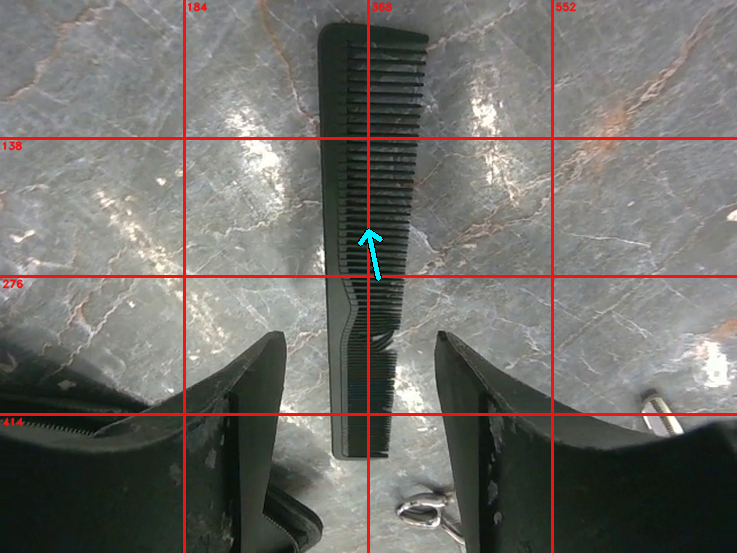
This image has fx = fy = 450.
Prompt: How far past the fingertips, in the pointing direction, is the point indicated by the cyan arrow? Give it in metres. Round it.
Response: 0.03 m

